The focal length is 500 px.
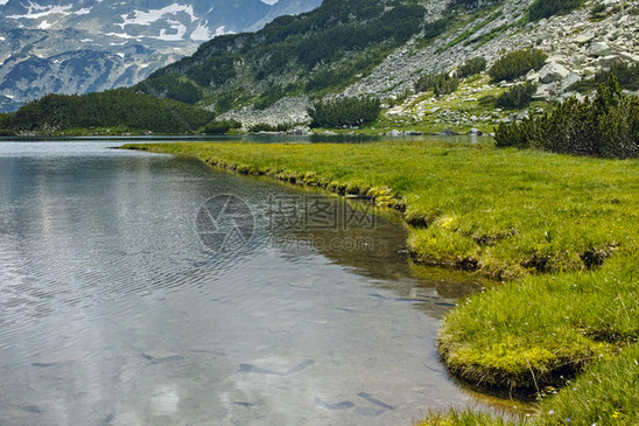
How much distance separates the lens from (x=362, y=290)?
656 inches

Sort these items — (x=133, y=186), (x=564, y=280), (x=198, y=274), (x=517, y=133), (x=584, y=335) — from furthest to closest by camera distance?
1. (x=517, y=133)
2. (x=133, y=186)
3. (x=198, y=274)
4. (x=564, y=280)
5. (x=584, y=335)

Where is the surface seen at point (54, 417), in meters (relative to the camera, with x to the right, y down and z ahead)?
(-4.96, 3.82, 8.88)

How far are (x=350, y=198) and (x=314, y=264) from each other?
16.8 m

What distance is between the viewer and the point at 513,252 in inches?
693

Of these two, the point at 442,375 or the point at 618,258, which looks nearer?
the point at 442,375

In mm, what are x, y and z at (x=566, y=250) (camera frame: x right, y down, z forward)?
(7846, 1214, 16477)

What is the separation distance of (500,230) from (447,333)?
346 inches

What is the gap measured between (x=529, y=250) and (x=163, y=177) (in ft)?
142

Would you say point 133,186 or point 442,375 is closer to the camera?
point 442,375

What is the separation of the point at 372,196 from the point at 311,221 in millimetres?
8261

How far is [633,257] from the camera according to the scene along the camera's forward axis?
14150 mm

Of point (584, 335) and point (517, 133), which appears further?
point (517, 133)

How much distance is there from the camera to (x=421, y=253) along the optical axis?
20.0 metres

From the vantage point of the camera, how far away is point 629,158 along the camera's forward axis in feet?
132

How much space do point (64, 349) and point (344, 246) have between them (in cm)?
1326

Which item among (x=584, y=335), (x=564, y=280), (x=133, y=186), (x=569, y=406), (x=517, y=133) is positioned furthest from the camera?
(x=517, y=133)

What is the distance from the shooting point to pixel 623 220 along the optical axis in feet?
59.9

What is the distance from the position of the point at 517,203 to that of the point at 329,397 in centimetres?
1612

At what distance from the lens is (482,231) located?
20090 mm

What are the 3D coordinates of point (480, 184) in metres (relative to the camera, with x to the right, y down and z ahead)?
(8.93, -1.53, 28.47)

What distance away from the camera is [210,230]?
27.1m

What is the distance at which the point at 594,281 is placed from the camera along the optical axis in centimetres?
1255
